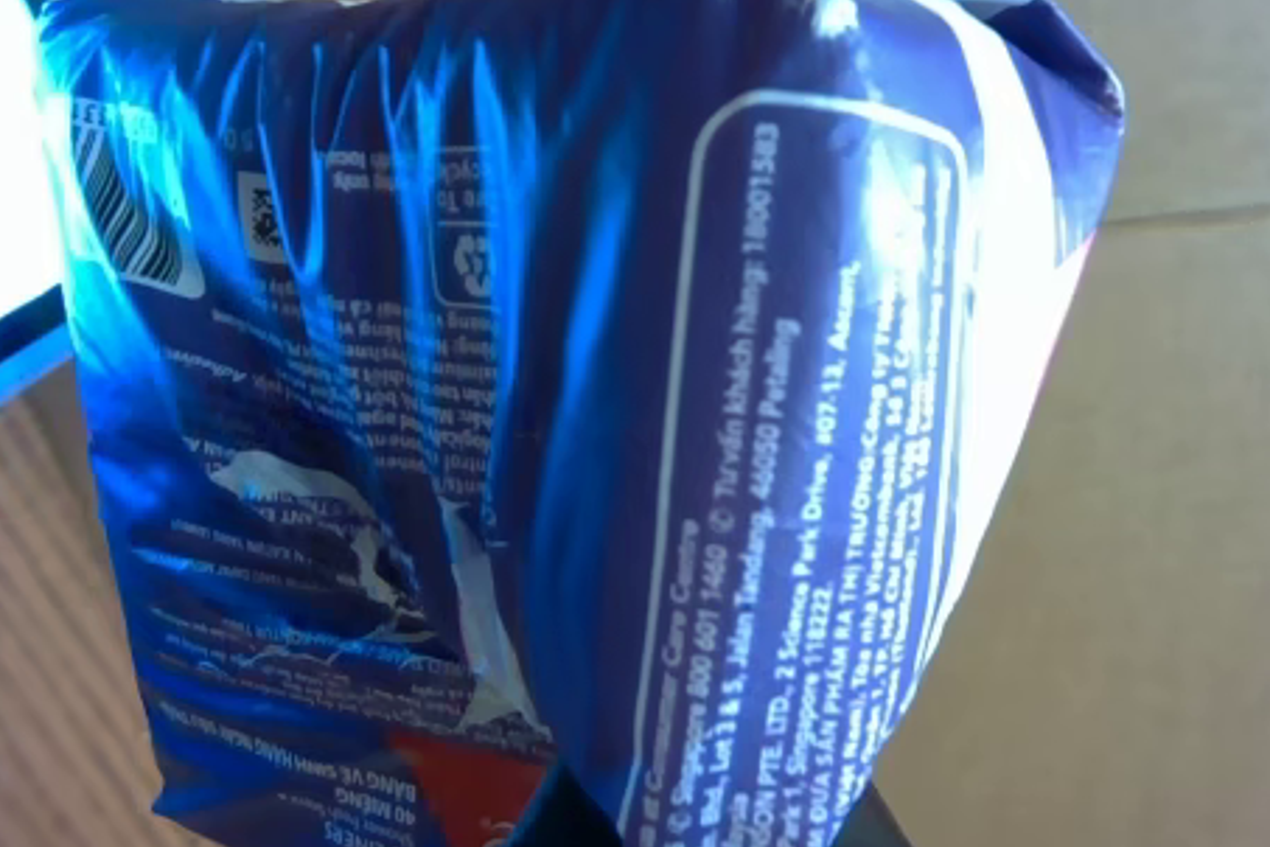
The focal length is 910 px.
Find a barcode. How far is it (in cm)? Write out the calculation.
Location: (144, 242)
Opposite edges: (75, 154), (184, 296)
Apparent span = √((184 - 75)² + (296 - 154)²) = 179 px
Actual span ≈ 2.2 cm
Distance = focal length · actual span / apparent span = 910 · 2.2 / 179 = 11.2 cm
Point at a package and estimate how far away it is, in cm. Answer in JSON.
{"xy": [576, 245], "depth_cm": 6.4}
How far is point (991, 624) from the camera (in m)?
0.304
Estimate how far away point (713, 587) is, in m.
0.061
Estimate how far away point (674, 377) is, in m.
0.060
